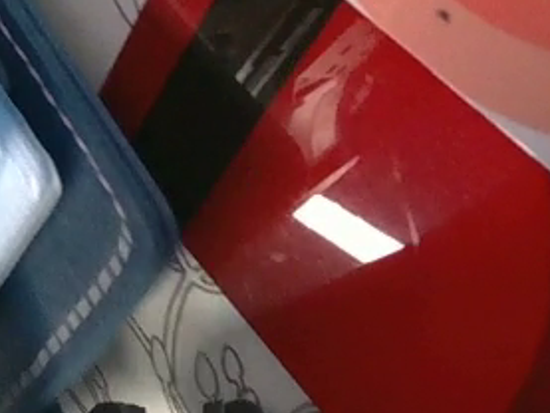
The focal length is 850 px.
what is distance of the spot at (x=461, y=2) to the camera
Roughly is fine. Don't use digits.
seven centimetres
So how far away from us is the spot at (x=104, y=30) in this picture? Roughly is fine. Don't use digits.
nine centimetres
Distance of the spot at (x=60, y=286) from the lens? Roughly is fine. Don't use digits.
nine centimetres
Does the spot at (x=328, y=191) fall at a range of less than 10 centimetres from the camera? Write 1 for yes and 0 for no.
1
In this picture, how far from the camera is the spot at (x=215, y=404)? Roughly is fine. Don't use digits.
nine centimetres
